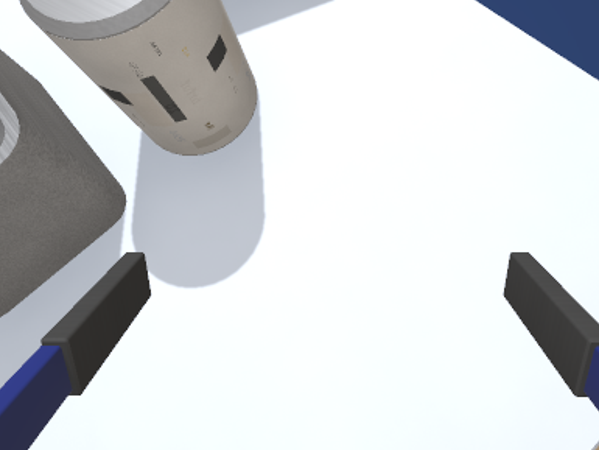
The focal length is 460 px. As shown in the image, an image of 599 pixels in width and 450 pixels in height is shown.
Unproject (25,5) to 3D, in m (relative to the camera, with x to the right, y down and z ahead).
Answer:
(-0.106, -0.085, 0.186)

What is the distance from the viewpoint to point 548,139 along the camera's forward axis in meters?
0.247

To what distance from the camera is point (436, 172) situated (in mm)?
252

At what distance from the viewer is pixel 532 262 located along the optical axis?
0.121 meters

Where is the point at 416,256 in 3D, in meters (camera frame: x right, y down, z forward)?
(0.063, 0.017, 0.240)

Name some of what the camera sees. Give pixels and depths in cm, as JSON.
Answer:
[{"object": "can", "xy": [140, 16], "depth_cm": 17.7}]

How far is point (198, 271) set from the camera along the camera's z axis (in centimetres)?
25.8

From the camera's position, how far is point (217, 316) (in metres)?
0.249

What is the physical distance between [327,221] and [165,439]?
140mm

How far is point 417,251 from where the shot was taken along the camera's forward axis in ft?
0.791

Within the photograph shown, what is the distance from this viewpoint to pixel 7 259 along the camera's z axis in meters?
0.237

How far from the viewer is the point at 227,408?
0.234 m
